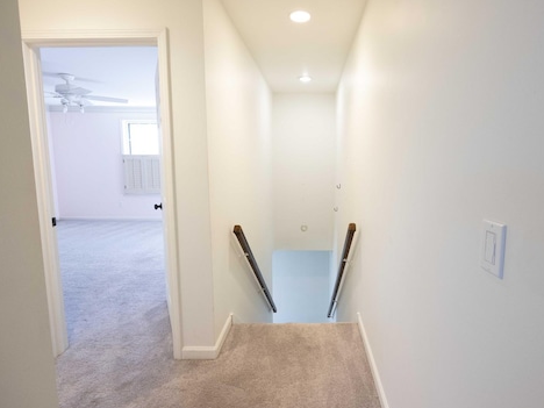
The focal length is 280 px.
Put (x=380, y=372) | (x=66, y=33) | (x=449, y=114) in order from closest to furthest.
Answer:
(x=449, y=114) → (x=380, y=372) → (x=66, y=33)

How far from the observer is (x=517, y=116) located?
470mm

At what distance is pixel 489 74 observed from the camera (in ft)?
1.81

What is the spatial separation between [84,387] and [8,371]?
4.63 ft

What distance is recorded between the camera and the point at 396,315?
125 cm

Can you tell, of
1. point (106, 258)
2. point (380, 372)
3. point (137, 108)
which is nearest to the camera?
point (380, 372)

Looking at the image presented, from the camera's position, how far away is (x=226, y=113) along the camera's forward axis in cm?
221

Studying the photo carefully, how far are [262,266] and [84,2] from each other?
312cm

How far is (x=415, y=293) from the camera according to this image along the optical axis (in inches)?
40.1

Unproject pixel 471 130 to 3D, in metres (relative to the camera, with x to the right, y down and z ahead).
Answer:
(0.51, -0.19, 0.63)

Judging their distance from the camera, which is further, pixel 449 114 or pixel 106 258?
pixel 106 258

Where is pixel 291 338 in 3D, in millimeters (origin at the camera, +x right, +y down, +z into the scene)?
(170, 1031, 2201)

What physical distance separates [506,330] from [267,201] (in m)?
4.02

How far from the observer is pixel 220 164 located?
6.93ft

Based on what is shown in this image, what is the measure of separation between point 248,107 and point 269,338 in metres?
2.21

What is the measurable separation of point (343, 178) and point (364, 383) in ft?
7.30

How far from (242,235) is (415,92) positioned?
187 cm

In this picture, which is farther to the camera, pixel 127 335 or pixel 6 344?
pixel 127 335

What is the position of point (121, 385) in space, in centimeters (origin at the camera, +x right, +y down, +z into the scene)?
(-89, 109, 190)

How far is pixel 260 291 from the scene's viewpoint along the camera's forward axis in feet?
12.0

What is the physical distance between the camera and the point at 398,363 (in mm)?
1246

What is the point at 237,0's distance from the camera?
1998mm

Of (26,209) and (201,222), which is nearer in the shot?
(26,209)
